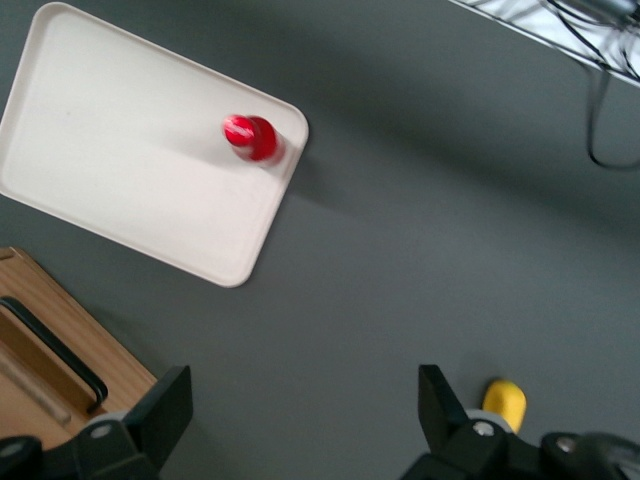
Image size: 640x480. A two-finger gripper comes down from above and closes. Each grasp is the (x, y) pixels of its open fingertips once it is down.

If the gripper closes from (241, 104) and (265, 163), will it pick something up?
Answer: Yes

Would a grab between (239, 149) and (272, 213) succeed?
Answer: No

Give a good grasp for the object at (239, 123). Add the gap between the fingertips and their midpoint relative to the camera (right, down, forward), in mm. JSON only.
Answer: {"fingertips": [[231, 108], [262, 164]], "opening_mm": 60, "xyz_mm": [-76, -102, 378]}

